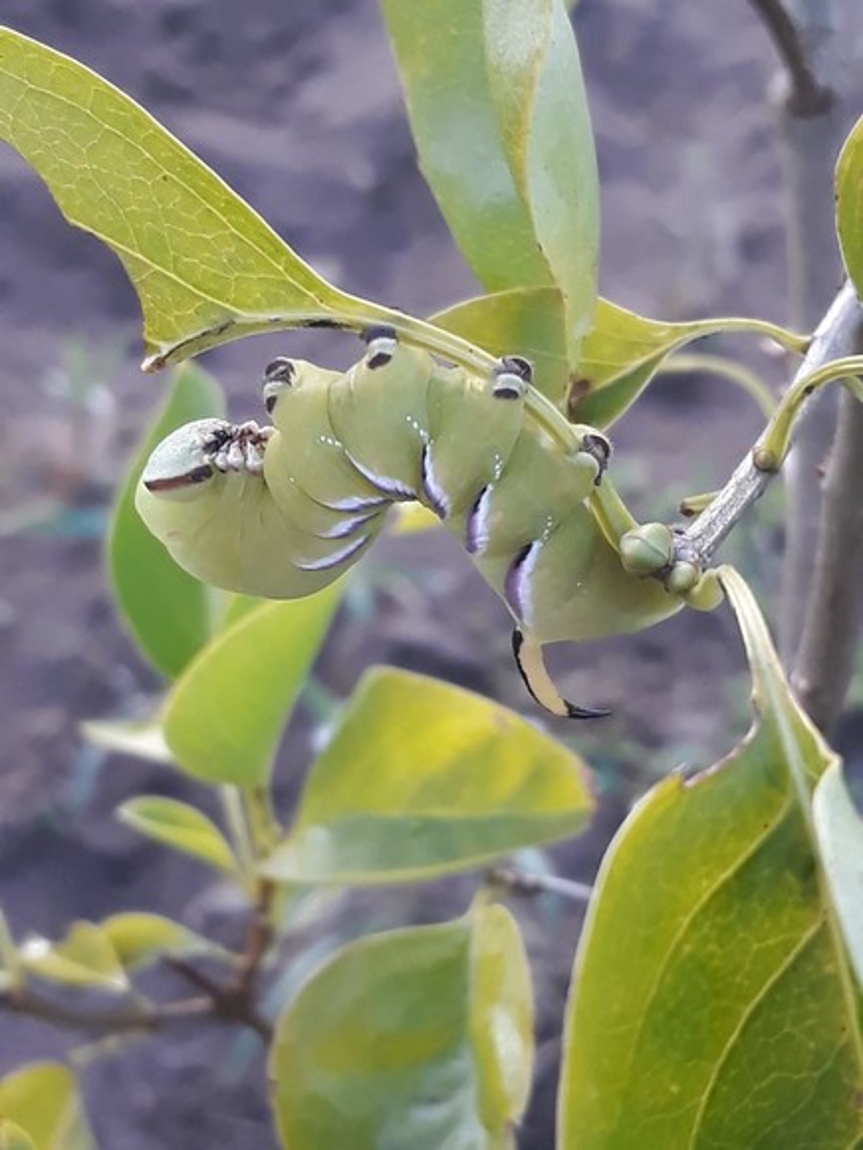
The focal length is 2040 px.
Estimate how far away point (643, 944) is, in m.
0.206
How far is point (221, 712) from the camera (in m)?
0.273
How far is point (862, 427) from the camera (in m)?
0.236
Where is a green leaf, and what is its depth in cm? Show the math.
Position in the image: (427, 788)
Endpoints: (296, 815), (578, 760)
Span in the image = sqrt((578 - 296)^2 + (815 - 760)^2) = 287 px
Real span: about 4.0 cm
Depth = focal length * real span / span in the image = 2040 * 4.0 / 287 = 28.4 cm
